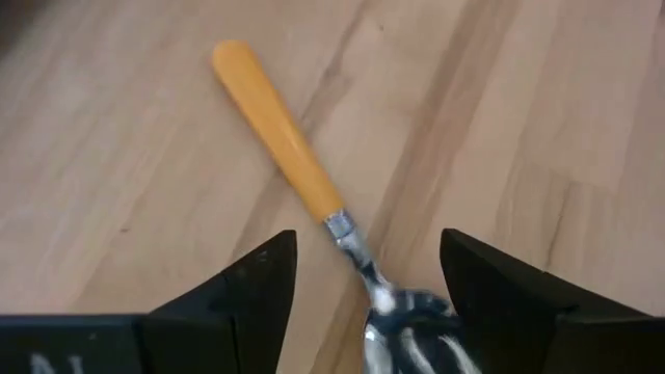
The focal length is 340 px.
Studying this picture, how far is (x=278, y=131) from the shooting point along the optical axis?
5.40 inches

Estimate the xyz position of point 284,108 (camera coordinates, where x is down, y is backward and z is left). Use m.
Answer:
(-0.035, -0.144, 0.022)

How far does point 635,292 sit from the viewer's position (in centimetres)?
13.6

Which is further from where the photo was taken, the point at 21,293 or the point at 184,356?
the point at 21,293

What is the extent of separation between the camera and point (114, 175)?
0.459 ft

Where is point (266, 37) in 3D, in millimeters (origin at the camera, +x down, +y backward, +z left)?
(-73, -159, 33)

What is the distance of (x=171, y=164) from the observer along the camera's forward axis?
0.467 ft

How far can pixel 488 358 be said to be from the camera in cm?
7.9

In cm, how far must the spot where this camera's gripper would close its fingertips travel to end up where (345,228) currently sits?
2.4

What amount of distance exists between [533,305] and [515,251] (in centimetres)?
8.4

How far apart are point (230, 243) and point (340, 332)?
2.19 inches

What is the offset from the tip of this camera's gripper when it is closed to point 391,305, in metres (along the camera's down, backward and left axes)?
(0.024, -0.015, -0.011)

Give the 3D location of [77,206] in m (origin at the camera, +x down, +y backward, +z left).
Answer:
(0.006, -0.136, 0.105)

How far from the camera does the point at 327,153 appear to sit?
0.479ft

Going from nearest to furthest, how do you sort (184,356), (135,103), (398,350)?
(184,356), (398,350), (135,103)

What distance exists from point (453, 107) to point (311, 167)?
0.238 ft

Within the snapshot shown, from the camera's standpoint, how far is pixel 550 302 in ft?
0.20

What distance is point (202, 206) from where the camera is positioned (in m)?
0.14

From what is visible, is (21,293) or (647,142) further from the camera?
(647,142)

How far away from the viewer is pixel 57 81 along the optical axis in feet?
0.49

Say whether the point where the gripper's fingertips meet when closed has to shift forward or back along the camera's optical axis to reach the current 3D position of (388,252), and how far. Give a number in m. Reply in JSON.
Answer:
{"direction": "forward", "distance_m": 0.027}

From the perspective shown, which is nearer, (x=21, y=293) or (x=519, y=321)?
(x=519, y=321)

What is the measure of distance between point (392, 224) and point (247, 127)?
75 millimetres

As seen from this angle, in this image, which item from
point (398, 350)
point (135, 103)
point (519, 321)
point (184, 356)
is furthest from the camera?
point (135, 103)

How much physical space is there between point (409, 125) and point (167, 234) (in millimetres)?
112

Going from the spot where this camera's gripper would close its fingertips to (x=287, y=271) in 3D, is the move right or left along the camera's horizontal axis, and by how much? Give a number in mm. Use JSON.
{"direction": "left", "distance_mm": 24}
